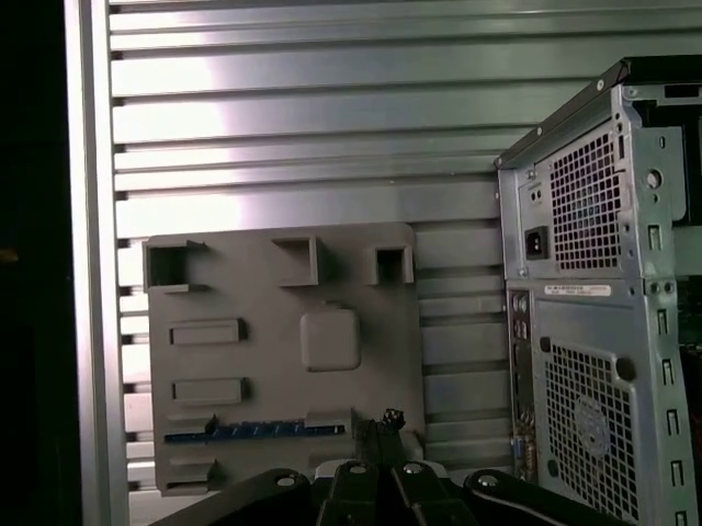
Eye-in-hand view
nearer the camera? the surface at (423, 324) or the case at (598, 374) Looks like the case at (598, 374).
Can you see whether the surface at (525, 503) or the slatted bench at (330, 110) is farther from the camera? Probably the slatted bench at (330, 110).
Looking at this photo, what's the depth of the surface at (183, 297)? The surface at (183, 297) sits about 13.7 inches away.
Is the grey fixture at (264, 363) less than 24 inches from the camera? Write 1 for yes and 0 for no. 1
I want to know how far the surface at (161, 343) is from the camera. I'd say 13.7 inches.
